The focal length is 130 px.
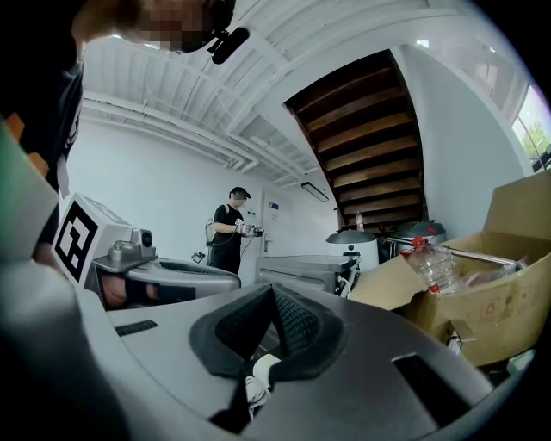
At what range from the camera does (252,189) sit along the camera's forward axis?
2.45m

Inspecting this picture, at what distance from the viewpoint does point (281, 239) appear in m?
2.77

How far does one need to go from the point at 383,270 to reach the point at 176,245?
208.9 centimetres

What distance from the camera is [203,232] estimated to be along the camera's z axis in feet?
5.78

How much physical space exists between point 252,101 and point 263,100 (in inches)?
4.91

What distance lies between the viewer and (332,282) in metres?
0.46

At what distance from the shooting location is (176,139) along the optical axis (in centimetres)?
142.0

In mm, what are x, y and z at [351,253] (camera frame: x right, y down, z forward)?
(673, 318, 1030)

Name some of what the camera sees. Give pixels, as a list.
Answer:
- person (228, 238)

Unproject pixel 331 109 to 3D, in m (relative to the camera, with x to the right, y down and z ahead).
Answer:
(0.635, -1.216, 1.146)

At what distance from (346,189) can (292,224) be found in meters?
1.53

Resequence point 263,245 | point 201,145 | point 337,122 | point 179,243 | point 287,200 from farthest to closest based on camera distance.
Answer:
point 287,200
point 263,245
point 201,145
point 179,243
point 337,122

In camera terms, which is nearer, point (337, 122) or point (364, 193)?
point (337, 122)

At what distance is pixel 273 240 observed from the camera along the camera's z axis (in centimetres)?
261.3

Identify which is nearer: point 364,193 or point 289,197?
point 364,193

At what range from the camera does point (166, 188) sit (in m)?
1.45

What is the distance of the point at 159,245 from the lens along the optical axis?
1.32 m

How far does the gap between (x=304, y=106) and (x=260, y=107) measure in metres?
0.49
